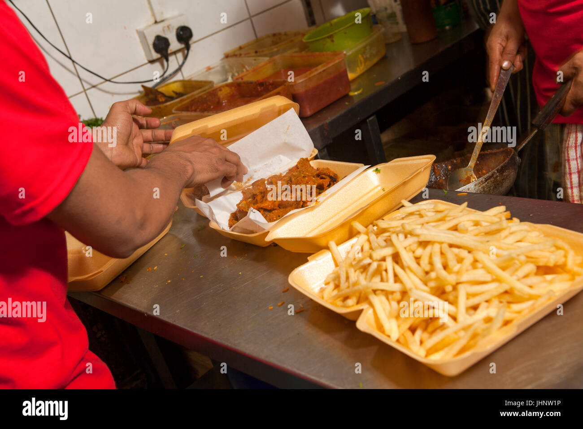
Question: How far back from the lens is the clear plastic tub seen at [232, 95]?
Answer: 1.752m

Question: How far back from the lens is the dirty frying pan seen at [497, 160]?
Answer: 1.400m

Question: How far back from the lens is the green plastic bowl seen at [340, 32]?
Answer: 1.862m

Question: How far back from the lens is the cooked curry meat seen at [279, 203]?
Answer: 1.262m

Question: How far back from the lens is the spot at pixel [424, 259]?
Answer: 0.981m

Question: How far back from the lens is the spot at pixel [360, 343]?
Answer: 0.999m

